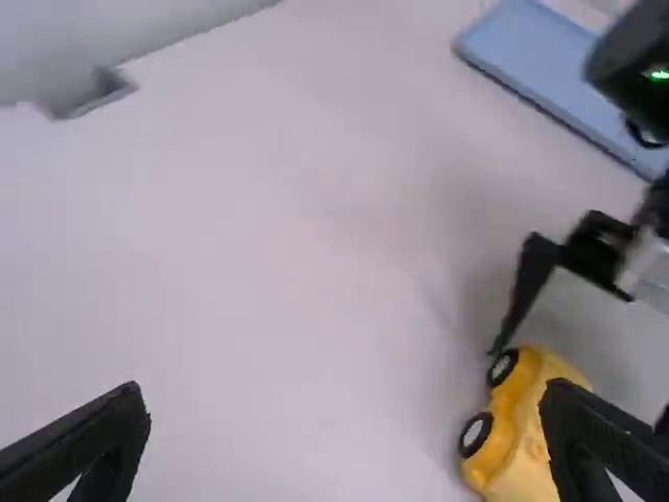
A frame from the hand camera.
<question>How far back is pixel column 390, row 257 relative to the car located at column 524, row 417, as seen by the camera? Use a full sentence.</question>
<answer>Measured from the camera, pixel column 390, row 257 sits behind the car located at column 524, row 417 by 3 in.</answer>
<question>I want to know how far pixel column 633, row 86 is from the camera. Use a full sentence.</question>
<answer>The camera is separated from pixel column 633, row 86 by 8 in.</answer>
<question>Between pixel column 372, row 144 and pixel column 200, row 446, which is nearer the lens? Use a full sentence.</question>
<answer>From the camera's viewpoint, the closer of pixel column 200, row 446 and pixel column 372, row 144 is pixel column 200, row 446.</answer>
<question>What distance separates pixel column 200, row 284 from the camera? Use a full sentence.</question>
<answer>The distance between the lens and pixel column 200, row 284 is 10 in.</answer>
<question>Depth of pixel column 90, row 65 from the viewer? Use a full sentence.</question>
<answer>Pixel column 90, row 65 appears at a camera distance of 13 in.</answer>
